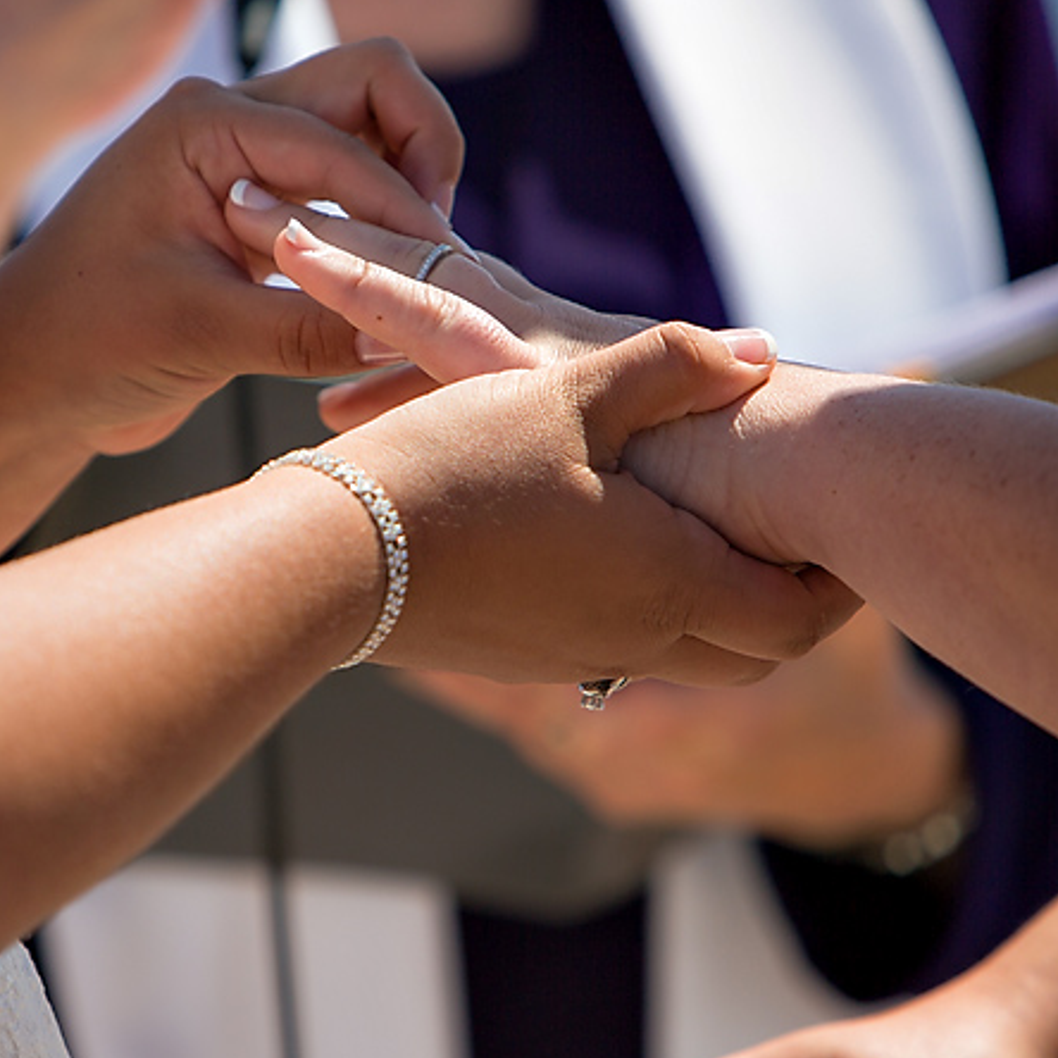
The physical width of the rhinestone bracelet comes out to 0.7 centimetres.
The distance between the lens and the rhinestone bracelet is 79.2 centimetres.
